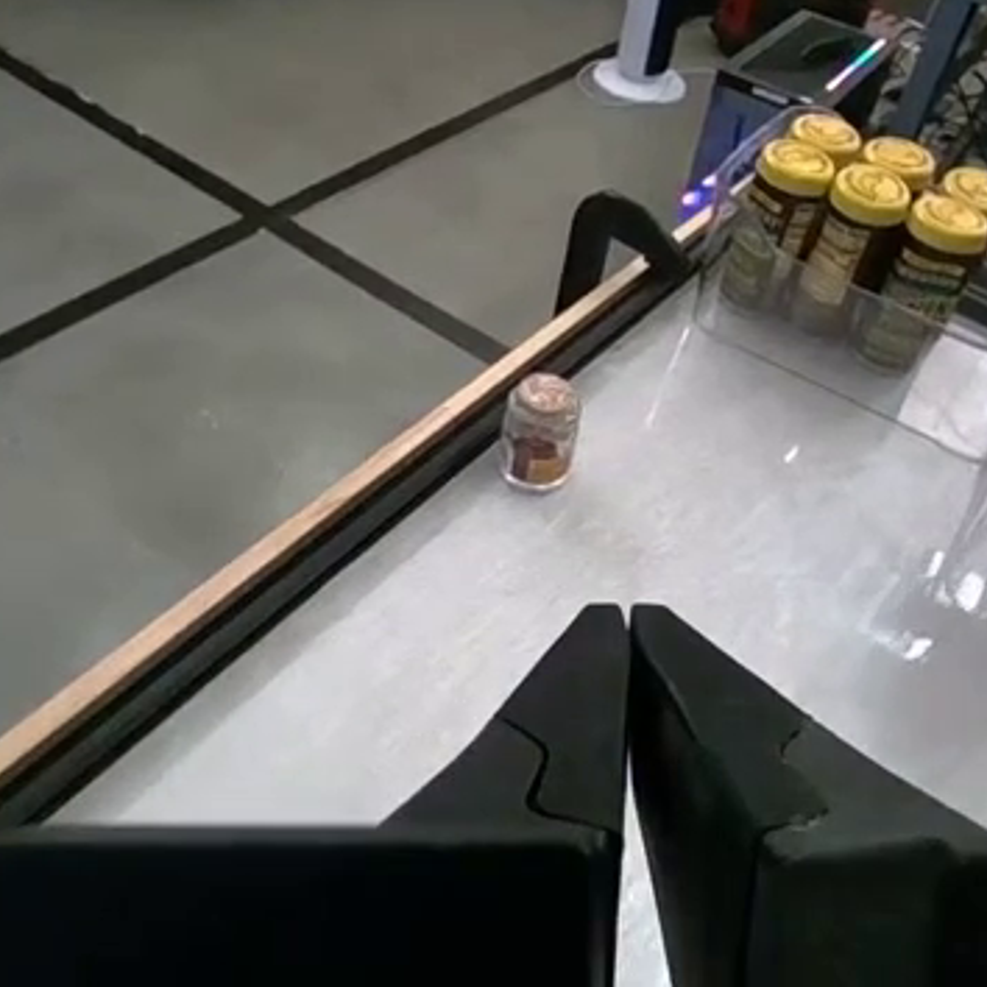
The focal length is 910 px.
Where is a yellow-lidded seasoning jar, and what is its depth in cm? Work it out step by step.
Location: (943, 246)
Edge pixels: (879, 366), (962, 205)
Span in pixels = sqrt((962 - 879)**2 + (366 - 205)**2) = 181 px
Physical span ~ 11.3 cm
Depth = focal length * physical span / span in pixels = 910 * 11.3 / 181 = 56.8 cm
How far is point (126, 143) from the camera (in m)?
2.315
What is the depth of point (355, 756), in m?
0.397
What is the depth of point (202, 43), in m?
2.753
